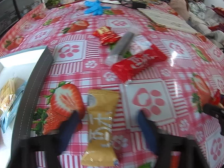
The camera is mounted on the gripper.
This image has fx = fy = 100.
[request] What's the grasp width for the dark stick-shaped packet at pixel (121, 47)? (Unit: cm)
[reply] 2.3 cm
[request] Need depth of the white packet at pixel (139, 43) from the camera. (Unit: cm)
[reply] 17.0 cm
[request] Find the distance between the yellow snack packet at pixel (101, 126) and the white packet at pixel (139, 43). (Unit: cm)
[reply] 15.4 cm
